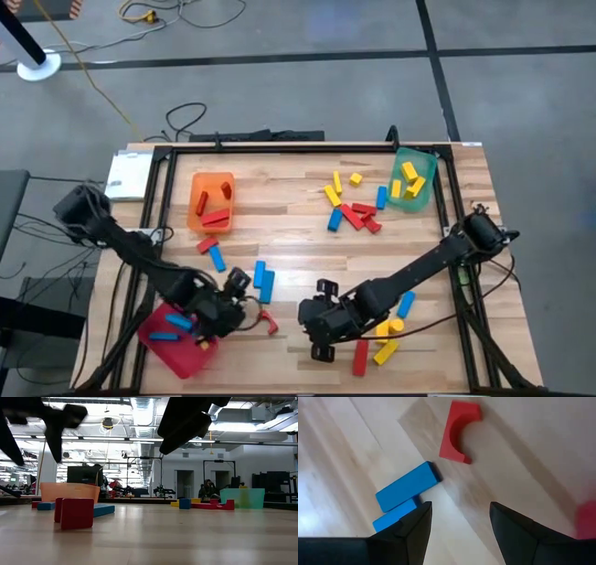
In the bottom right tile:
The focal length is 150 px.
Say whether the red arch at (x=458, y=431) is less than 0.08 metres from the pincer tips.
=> no
